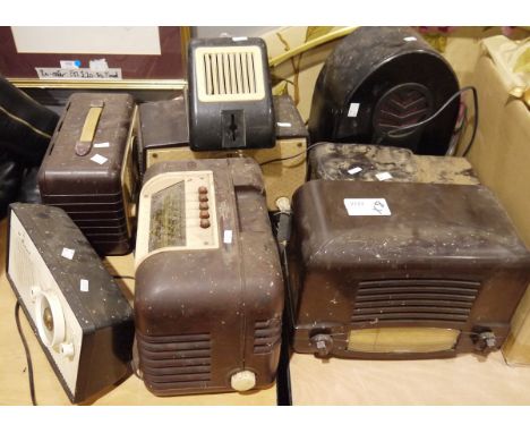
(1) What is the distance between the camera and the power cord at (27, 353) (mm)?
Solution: About 1254mm.
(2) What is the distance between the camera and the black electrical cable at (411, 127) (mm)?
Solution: About 1448mm.
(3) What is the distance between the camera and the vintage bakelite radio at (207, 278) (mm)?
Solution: About 1072mm.
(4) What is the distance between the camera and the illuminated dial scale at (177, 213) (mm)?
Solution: About 1168mm.
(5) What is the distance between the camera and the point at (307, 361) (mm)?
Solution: About 1257mm.
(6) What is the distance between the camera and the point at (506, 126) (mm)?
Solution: About 1311mm.
